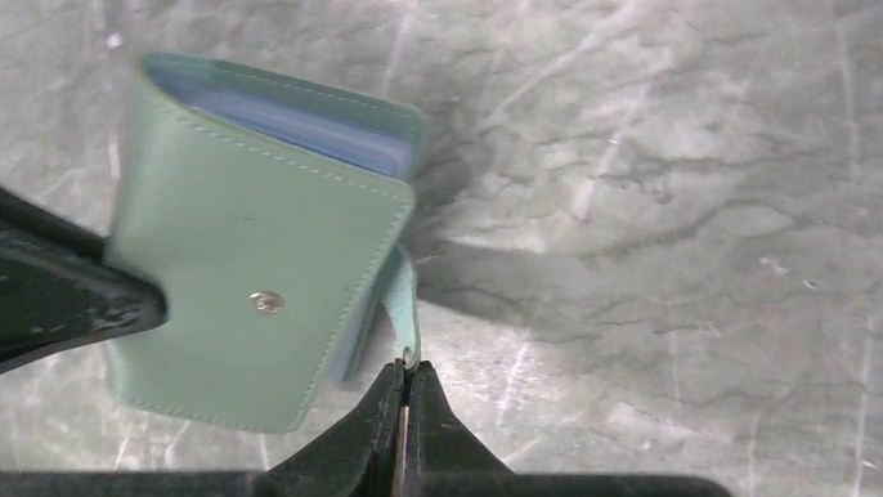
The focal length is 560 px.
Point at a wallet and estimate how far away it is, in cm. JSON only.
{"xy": [263, 209], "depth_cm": 14.4}
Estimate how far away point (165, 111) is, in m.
0.132
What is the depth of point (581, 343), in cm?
16.5
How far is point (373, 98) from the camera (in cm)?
15.9
